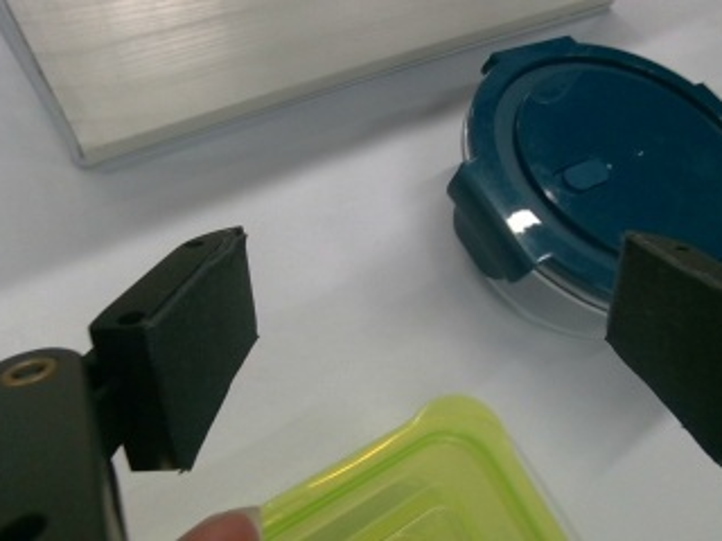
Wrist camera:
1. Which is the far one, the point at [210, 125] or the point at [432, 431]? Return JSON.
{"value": "point at [210, 125]"}
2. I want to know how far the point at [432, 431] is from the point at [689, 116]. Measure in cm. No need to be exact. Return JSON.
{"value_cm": 19}
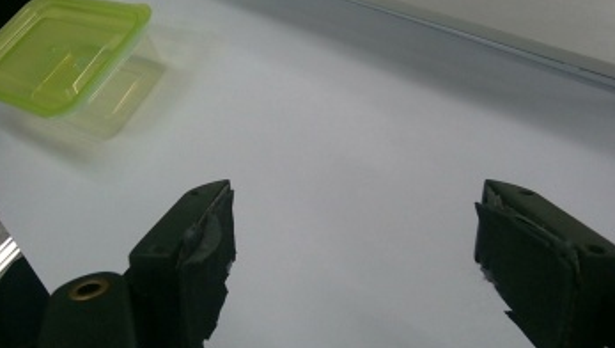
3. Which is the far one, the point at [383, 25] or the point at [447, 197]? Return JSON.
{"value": "point at [383, 25]"}
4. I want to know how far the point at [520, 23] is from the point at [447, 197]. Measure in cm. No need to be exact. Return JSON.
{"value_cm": 12}
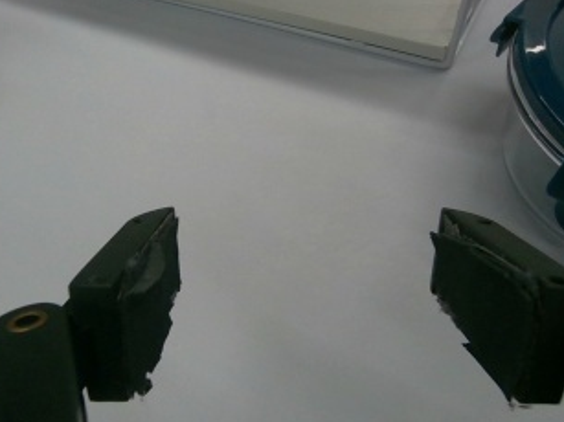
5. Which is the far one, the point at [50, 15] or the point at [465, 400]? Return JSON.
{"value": "point at [50, 15]"}
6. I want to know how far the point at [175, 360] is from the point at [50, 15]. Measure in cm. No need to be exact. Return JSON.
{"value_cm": 32}
